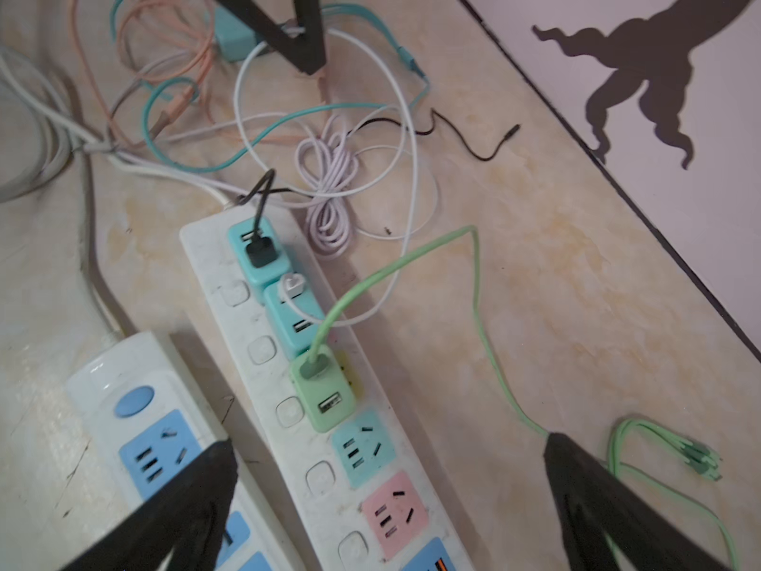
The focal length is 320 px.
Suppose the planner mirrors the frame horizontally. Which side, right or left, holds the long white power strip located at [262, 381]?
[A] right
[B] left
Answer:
A
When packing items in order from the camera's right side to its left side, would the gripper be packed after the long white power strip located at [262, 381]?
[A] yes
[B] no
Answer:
B
